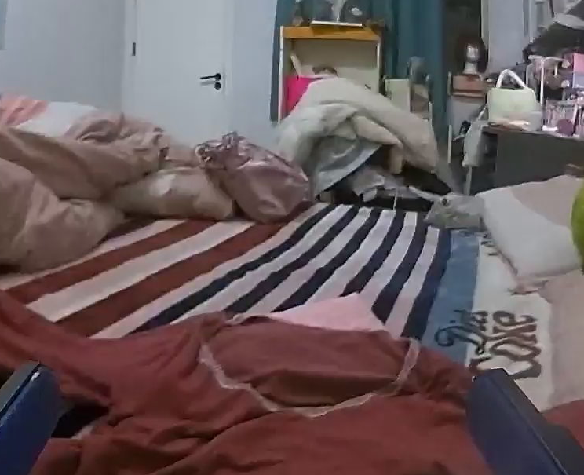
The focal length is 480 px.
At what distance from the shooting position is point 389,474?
38.4cm

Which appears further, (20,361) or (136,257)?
(136,257)

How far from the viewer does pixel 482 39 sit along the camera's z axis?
2.971 m

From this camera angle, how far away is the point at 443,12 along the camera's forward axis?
2876mm

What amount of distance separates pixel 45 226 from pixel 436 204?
106.2cm

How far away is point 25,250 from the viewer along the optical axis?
776mm

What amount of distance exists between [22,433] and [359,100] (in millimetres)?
2067

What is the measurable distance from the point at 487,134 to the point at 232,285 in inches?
54.33

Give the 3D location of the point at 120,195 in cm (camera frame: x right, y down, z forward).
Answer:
(-43.9, -10.6, 118.4)

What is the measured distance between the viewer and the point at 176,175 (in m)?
1.272

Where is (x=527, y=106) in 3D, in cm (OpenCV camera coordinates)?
(107.9, -58.8, 196.2)

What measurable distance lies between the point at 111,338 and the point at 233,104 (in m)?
3.142

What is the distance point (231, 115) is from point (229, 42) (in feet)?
1.869

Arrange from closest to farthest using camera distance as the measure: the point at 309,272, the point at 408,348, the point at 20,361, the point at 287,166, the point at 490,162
the point at 20,361 < the point at 408,348 < the point at 309,272 < the point at 287,166 < the point at 490,162

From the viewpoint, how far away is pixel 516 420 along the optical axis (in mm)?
86

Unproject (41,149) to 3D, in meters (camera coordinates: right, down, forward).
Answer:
(-0.508, -0.179, 0.881)

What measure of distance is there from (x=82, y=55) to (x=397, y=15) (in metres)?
2.326

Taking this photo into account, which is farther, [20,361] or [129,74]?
[129,74]

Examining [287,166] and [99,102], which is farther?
[99,102]

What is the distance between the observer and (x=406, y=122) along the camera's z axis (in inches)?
81.63

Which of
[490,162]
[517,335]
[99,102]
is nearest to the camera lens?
[517,335]

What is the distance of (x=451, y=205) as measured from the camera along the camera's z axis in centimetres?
135.7

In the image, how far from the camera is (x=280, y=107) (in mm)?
3266
